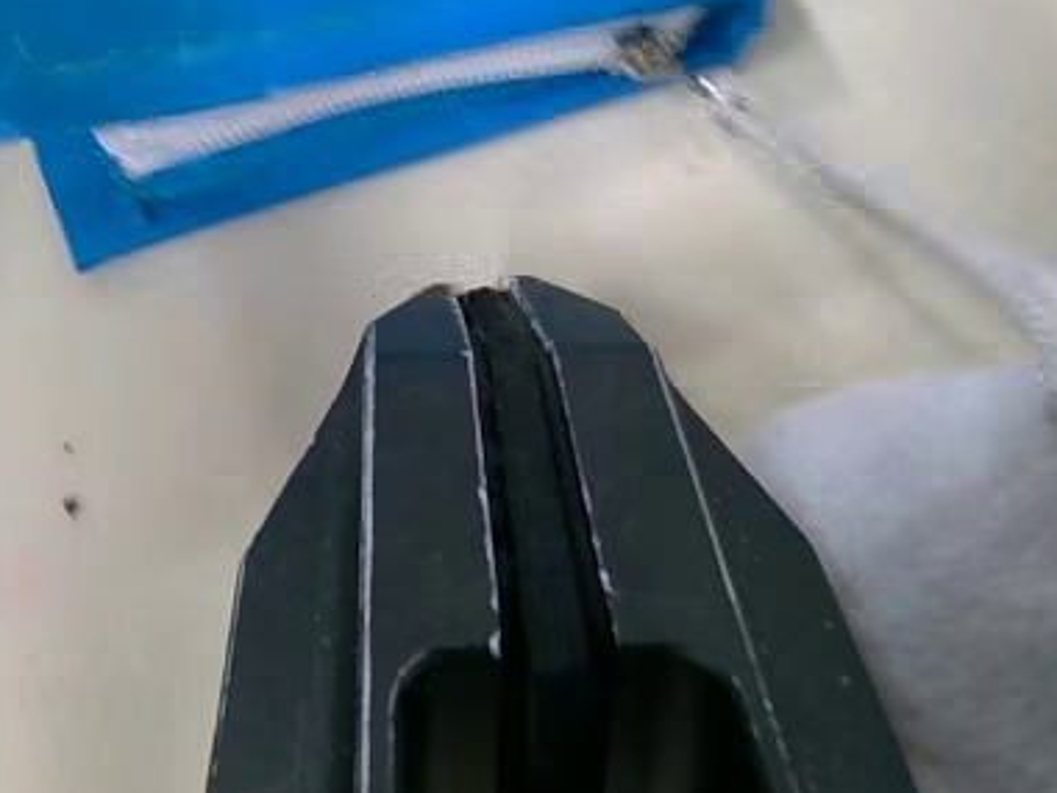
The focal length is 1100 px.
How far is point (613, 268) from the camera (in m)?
0.119
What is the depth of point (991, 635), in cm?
7.3
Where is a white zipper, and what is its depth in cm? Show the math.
Location: (632, 45)
Endpoints: (107, 152), (688, 38)
Span in the image = √((688 - 107)² + (152 - 38)²) = 592 px
Physical span ≈ 6.4 cm
Depth = focal length · physical span / span in the image = 1100 · 6.4 / 592 = 11.9 cm
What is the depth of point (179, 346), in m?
0.119
